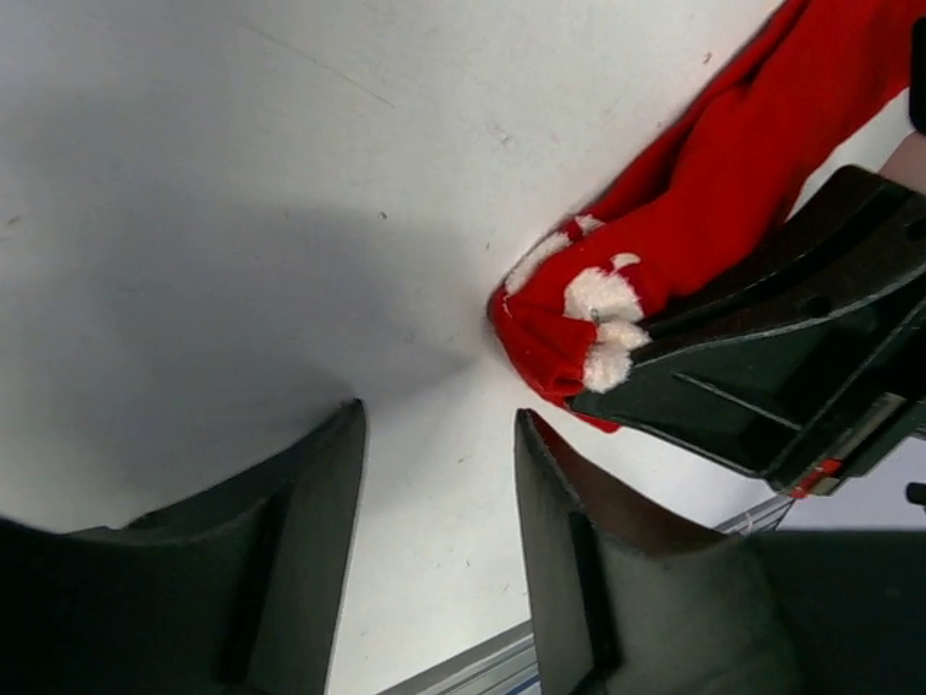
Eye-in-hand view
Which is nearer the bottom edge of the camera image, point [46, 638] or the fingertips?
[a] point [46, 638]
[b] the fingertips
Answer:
a
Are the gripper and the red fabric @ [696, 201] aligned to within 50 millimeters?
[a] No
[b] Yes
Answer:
a
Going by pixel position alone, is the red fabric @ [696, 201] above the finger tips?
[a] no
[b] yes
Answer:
b
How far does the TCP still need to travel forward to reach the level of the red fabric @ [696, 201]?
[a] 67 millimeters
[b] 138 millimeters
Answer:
a
